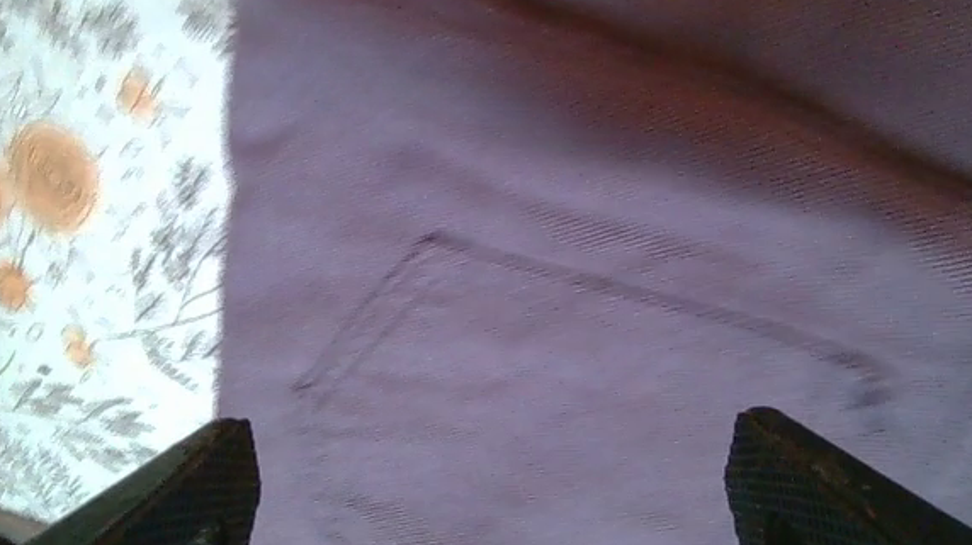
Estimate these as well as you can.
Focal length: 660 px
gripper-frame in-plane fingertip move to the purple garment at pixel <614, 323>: 3.2 centimeters right, 2.6 centimeters down
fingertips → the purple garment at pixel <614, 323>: 7.9 centimeters
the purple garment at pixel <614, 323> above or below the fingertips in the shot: above
